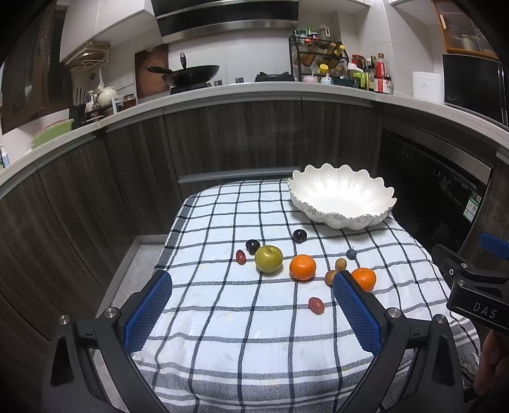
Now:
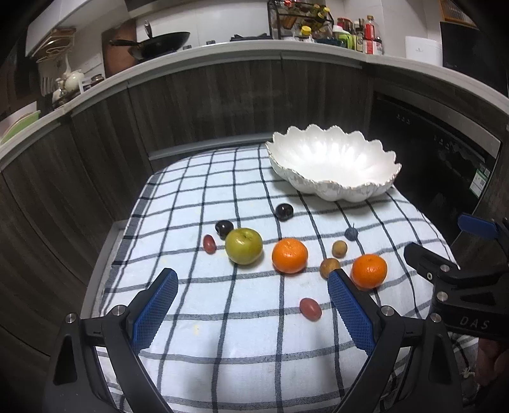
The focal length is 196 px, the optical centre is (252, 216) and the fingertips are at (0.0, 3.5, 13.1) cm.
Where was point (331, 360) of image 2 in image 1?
[331, 343]
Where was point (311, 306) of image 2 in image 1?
[317, 303]
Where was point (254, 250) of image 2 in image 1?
[277, 261]
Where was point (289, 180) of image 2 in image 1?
[304, 211]
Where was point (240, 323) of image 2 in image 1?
[263, 313]
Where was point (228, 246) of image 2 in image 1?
[257, 257]
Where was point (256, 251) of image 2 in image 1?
[278, 262]
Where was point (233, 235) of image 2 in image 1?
[261, 249]
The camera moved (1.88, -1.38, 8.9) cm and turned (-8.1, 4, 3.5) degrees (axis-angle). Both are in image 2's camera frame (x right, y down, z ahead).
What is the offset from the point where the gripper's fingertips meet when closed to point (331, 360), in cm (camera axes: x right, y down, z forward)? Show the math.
Same point in image 1: (331, 343)
Lens distortion: too large to triangulate
Depth ≈ 14.8 cm
Right of the camera ≈ 8.2 cm
Down from the camera ≈ 14.9 cm
Offset = (right, down, depth) - fingertips = (8.2, 14.9, 14.8) - (0.0, 3.5, 13.1) = (8.2, 11.4, 1.7) cm
If I closed now, would that point be between the fingertips? no
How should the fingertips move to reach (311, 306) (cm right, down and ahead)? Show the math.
Same point in image 1: (317, 303)
Lens distortion: large, but it has little effect on this depth
Corrected for the turn = (317, 303) rotated by (8.1, -4, -3.5) degrees = (303, 267)
Shift in y = 267 - 306 = -39 px
Pixels from centre = 267 - 216 = 51 px
Depth = (focal length × move down - pixels from centre × move ahead) / shift = (196 × (-1.38) - 51 × 8.9) / (-39) = (-270.48 - 453.9) / (-39) = -724.38 / (-39) = 18.6 cm
Right of the camera ≈ 6.3 cm
Down from the camera ≈ 9.6 cm
Offset = (right, down, depth) - fingertips = (6.3, 9.6, 18.6) - (0.0, 3.5, 13.1) = (6.3, 6.1, 5.5) cm
If I closed now, would that point be between the fingertips? no
